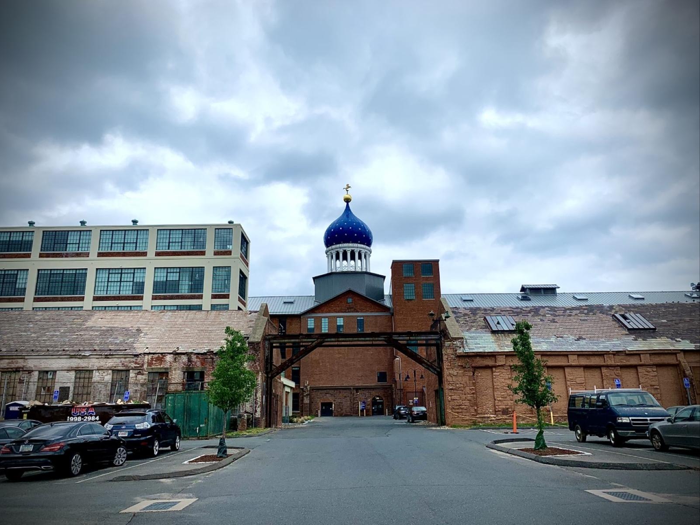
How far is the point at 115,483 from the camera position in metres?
13.0

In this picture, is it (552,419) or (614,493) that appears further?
(552,419)

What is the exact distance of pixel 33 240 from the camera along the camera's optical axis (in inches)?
2363

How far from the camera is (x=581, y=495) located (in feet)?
33.3

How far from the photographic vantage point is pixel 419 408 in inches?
1863

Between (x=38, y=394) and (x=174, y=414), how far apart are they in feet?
43.0

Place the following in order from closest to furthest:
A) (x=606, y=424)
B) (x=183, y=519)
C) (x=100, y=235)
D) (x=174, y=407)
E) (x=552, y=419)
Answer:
(x=183, y=519) → (x=606, y=424) → (x=174, y=407) → (x=552, y=419) → (x=100, y=235)

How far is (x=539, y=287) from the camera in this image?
2859 inches

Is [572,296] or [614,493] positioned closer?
[614,493]

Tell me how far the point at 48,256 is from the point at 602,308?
56.7 metres

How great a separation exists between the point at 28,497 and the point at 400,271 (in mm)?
58900

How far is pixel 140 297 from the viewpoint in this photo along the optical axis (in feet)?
200

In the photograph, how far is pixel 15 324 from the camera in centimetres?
3915

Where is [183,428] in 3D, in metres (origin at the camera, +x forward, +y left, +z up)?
(27.94, 8.59, -8.61)

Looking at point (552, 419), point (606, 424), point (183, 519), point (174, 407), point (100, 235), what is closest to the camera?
point (183, 519)

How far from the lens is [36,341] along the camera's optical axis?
3690 cm

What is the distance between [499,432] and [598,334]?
14030 millimetres

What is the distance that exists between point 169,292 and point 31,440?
160 feet

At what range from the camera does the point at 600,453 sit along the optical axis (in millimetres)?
16469

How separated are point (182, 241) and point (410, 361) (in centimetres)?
3043

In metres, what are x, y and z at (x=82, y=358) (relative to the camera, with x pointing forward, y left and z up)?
(35.34, 17.51, -6.32)

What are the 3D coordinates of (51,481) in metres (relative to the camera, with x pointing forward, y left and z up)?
(13.69, 7.57, -5.54)
